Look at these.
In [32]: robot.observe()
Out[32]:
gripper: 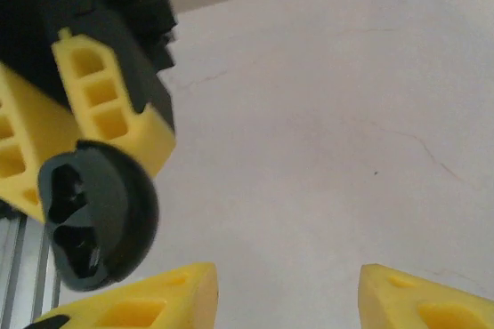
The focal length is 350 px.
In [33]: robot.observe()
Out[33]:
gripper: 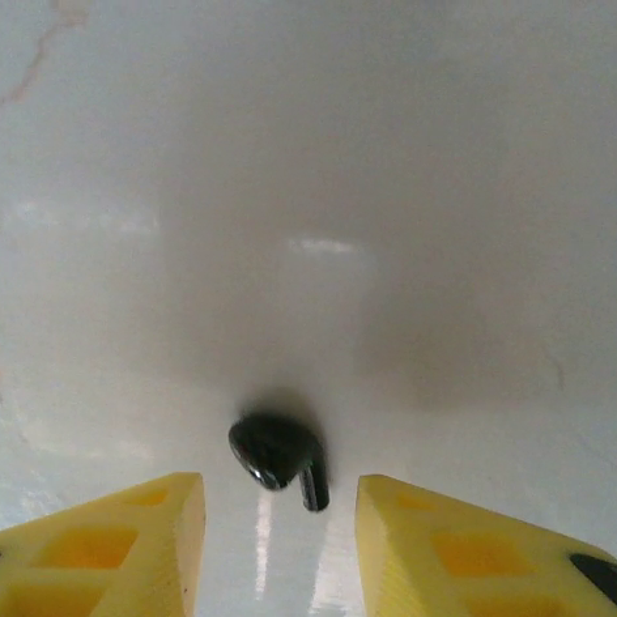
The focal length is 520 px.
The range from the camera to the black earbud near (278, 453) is 10.2 centimeters.
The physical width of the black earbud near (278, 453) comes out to 1.5 centimeters.
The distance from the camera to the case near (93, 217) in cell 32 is 10.1 centimeters.
